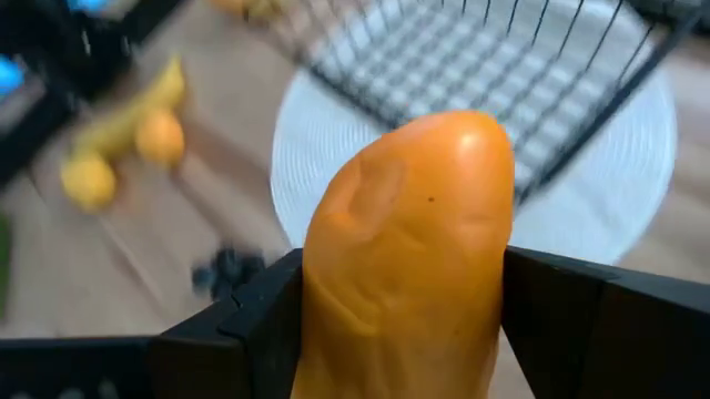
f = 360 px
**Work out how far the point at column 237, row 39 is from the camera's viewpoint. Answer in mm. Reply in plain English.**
From where the picture was taken, the point at column 237, row 39 is about 485 mm away.

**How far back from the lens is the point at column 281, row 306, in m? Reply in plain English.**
Measured from the camera, the point at column 281, row 306 is 0.076 m away.

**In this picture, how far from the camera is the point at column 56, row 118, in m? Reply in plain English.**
Along the camera's viewing axis, the point at column 56, row 118 is 0.501 m out.

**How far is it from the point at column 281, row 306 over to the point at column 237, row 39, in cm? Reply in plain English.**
The segment joining the point at column 281, row 306 and the point at column 237, row 39 has a length of 49.8 cm.

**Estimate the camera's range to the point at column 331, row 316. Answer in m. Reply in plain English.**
The distance from the camera to the point at column 331, row 316 is 0.083 m.

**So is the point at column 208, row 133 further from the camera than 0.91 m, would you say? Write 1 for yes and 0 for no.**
0

